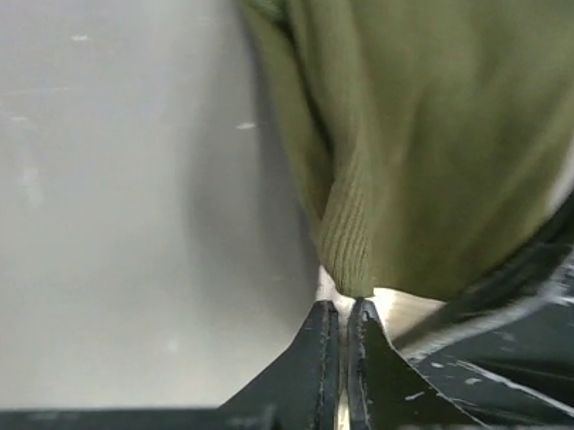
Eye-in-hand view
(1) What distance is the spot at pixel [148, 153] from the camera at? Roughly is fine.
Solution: 7 in
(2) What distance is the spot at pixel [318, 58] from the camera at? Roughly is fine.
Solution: 7 in
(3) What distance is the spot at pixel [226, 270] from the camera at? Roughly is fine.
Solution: 7 in
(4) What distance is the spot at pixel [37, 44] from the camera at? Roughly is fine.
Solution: 6 in
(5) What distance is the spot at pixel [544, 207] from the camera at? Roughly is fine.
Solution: 9 in
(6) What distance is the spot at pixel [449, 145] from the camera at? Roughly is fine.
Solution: 8 in
